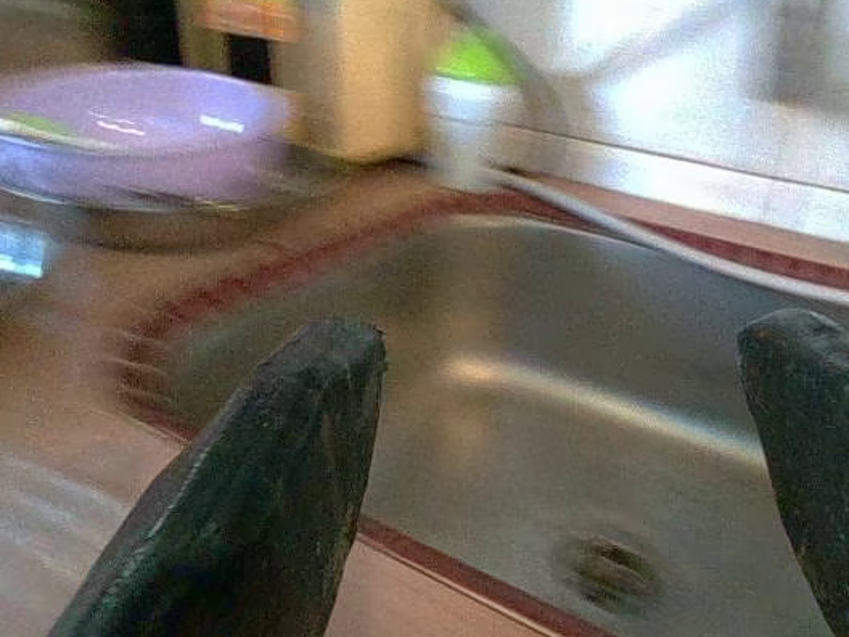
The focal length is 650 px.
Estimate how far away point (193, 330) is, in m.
0.293
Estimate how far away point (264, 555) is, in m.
0.060
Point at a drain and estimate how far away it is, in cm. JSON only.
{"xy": [608, 573], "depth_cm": 38.5}
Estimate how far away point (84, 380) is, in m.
0.237
